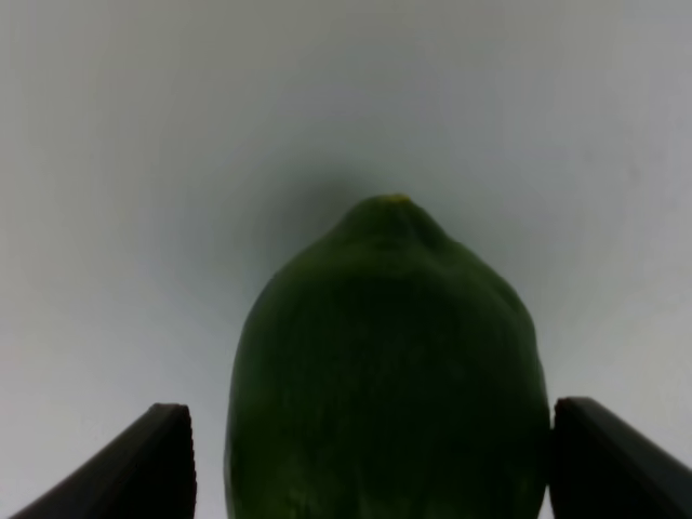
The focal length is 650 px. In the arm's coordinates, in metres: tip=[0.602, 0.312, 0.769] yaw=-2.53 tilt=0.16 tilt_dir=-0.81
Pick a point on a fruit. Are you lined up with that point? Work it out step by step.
Fruit: at (388, 378)
Going straight down, the gripper lands at: (369, 362)
Offset right in the picture ≈ 0.002 m
Offset up in the picture ≈ 0.022 m, ignoring height (the point only appears below the landing spot because of the viewpoint)
Picture right, in the arm's axes = (cos(yaw), sin(yaw)) = (cos(-2.53), sin(-2.53)) = (-0.819, -0.574)
Picture up, in the arm's axes = (-sin(yaw), cos(yaw)) = (0.574, -0.819)
Move = offset right × picture right + offset up × picture up = 0.002 × (-0.819, -0.574) + 0.022 × (0.574, -0.819) = (0.011, -0.019) m
New position = tip + move = (0.602, 0.312) + (0.011, -0.019) = (0.613, 0.293) m
Length of the move = √(0.011² + (-0.019)²) = 0.022 m
Lined up (within 0.02 m)? 0.022 ≥ 0.02, so no
